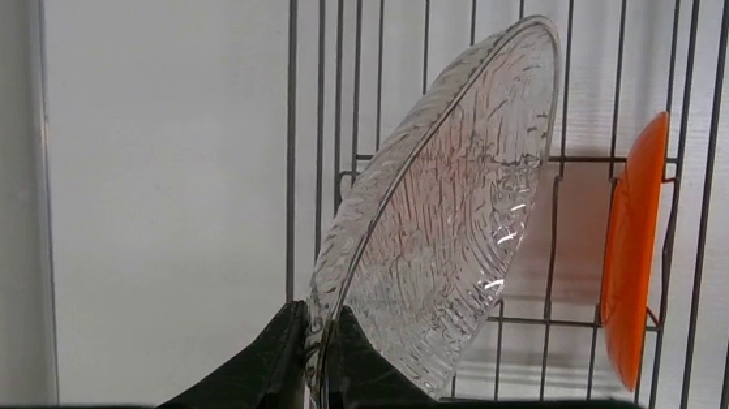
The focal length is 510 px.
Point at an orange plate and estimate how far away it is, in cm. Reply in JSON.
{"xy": [635, 202], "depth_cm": 23.1}
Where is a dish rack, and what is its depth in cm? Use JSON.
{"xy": [647, 13], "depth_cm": 33.1}
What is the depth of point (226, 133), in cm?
39.6
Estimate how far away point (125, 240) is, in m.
0.424
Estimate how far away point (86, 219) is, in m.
0.429
